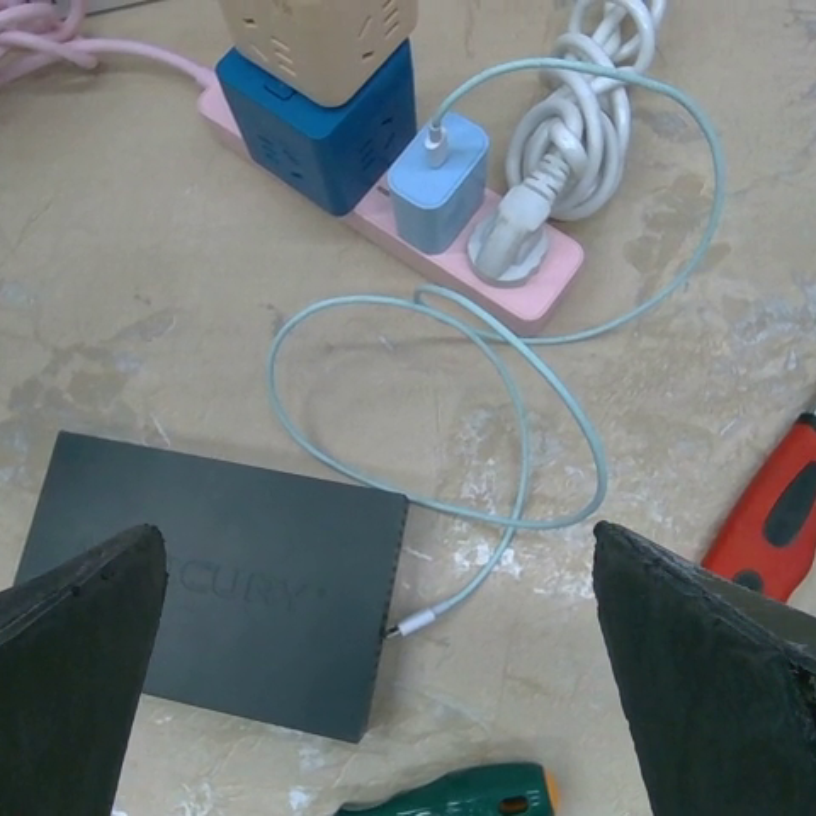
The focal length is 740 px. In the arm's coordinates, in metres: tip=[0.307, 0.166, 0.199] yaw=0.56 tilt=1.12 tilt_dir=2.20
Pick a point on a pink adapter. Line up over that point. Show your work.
Pink adapter: pixel (521, 305)
Going straight down, the gripper lands at: (436, 600)
Error right in the picture ≈ 0.041 m
Error up in the picture ≈ 0.122 m
Picture right, in the arm's axes = (cos(yaw), sin(yaw)) = (cos(0.56), sin(0.56)) = (0.847, 0.531)
Picture up, in the arm's axes = (-sin(yaw), cos(yaw)) = (-0.531, 0.847)
Move = error right × picture right + error up × picture up = 0.041 × (0.847, 0.531) + 0.122 × (-0.531, 0.847) = (-0.030, 0.125) m
New position = tip + move = (0.307, 0.166) + (-0.030, 0.125) = (0.277, 0.291) m
Distance to move = √((-0.030)² + 0.125²) = 0.129 m
Lined up to begin with (within 0.02 m)? 0.129 ≥ 0.02, so no
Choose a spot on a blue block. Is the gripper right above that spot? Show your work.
Blue block: pixel (436, 194)
Going straight down, the gripper lands at: (436, 600)
Error right in the picture ≈ 0.008 m
Error up in the picture ≈ 0.150 m
Picture right, in the arm's axes = (cos(yaw), sin(yaw)) = (cos(0.56), sin(0.56)) = (0.847, 0.531)
Picture up, in the arm's axes = (-sin(yaw), cos(yaw)) = (-0.531, 0.847)
Move = error right × picture right + error up × picture up = 0.008 × (0.847, 0.531) + 0.150 × (-0.531, 0.847) = (-0.073, 0.131) m
New position = tip + move = (0.307, 0.166) + (-0.073, 0.131) = (0.234, 0.297) m
Distance to move = √((-0.073)² + 0.131²) = 0.150 m
Lined up (within 0.02 m)? 0.150 ≥ 0.02, so no
